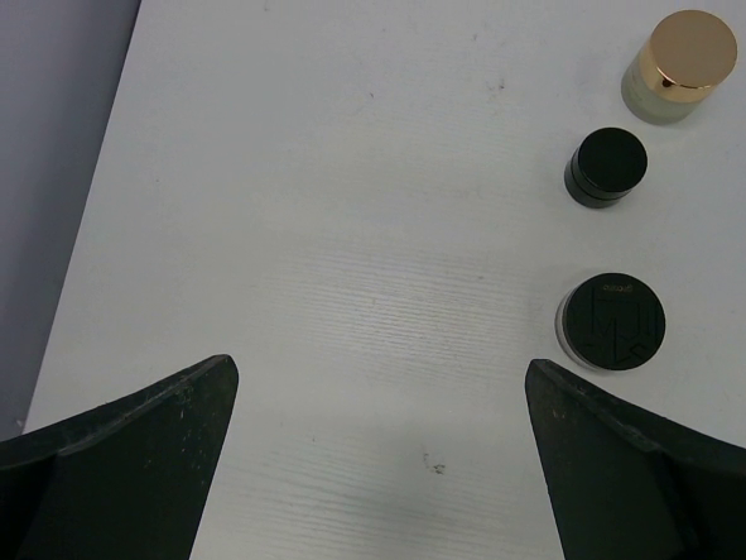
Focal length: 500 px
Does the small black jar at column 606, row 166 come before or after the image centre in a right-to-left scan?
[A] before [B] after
A

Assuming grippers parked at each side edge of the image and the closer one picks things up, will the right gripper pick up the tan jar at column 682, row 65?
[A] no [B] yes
B

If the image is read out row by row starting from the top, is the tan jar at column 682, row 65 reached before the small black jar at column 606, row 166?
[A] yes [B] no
A

